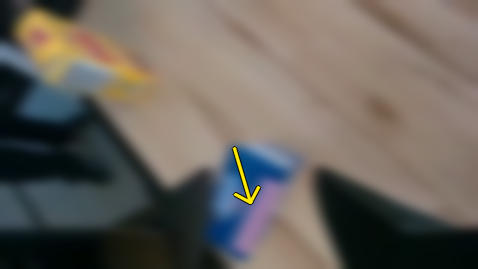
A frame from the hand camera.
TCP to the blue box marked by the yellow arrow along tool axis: 0.042 m
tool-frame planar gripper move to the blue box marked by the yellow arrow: left by 0.006 m / down by 0.045 m
